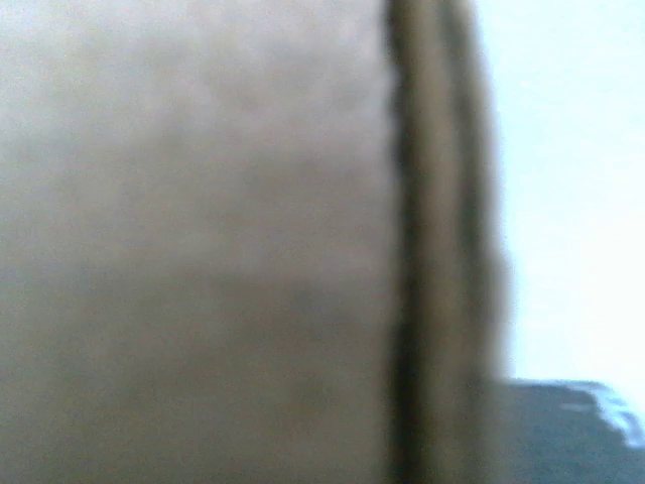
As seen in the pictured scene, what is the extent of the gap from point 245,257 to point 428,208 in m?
0.10

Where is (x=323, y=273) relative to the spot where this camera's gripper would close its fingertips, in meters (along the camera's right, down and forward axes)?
(0.004, -0.006, 0.052)

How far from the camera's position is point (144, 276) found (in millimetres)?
195

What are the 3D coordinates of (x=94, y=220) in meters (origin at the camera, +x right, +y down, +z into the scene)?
(-0.114, -0.013, 0.196)

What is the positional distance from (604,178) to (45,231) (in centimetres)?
28.9

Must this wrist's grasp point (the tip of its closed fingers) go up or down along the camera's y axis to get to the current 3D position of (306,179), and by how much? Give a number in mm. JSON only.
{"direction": "up", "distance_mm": 54}

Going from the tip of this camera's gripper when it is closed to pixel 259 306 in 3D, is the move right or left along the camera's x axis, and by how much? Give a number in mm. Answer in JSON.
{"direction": "left", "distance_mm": 28}

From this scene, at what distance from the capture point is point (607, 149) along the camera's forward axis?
0.685ft

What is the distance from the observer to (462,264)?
0.672ft

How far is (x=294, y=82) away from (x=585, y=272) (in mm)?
182

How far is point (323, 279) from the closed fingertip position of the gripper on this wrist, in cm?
5.2

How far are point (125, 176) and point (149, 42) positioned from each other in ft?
0.23

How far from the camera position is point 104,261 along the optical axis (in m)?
0.20

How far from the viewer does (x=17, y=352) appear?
7.46 inches

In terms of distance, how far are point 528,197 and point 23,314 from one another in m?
0.26

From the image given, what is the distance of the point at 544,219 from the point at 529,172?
0.03 metres

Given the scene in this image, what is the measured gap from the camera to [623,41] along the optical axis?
21.0cm

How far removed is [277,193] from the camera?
20.1 centimetres

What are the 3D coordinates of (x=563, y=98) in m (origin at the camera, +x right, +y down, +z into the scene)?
(0.129, -0.078, 0.208)

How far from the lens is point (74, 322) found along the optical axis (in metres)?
0.19

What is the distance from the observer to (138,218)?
0.646 ft

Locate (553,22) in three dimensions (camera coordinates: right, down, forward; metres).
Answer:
(0.124, -0.119, 0.209)
